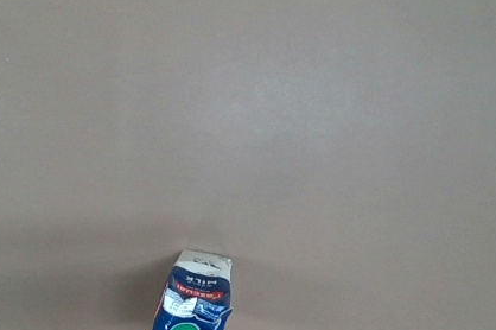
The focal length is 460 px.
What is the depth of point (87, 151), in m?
0.650
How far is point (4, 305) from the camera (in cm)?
66.6
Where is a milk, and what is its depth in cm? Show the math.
Position in the image: (195, 306)
Opposite edges: (162, 291), (229, 314)
Span in pixels = √((229 − 162)² + (314 − 291)²) = 71 px
Actual span ≈ 7.4 cm
Depth = focal length × actual span / span in pixels = 460 × 7.4 / 71 = 47.9 cm
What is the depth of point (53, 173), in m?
0.652
